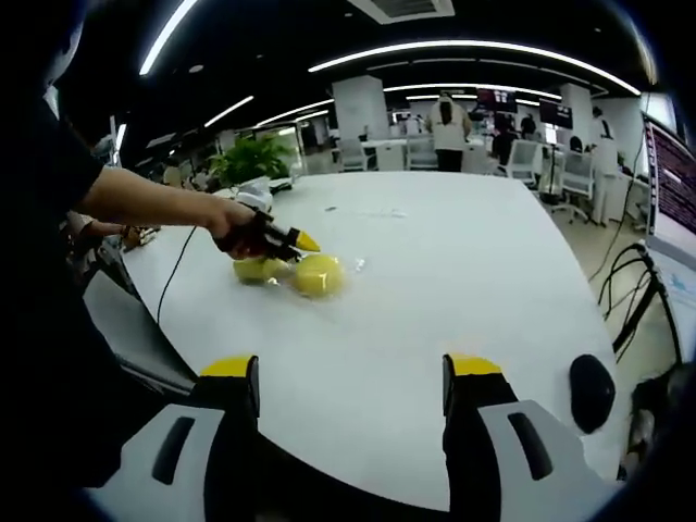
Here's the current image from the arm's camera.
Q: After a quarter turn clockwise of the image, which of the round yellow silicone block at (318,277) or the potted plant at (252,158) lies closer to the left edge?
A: the round yellow silicone block
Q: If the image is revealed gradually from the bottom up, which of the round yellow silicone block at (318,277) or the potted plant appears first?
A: the round yellow silicone block
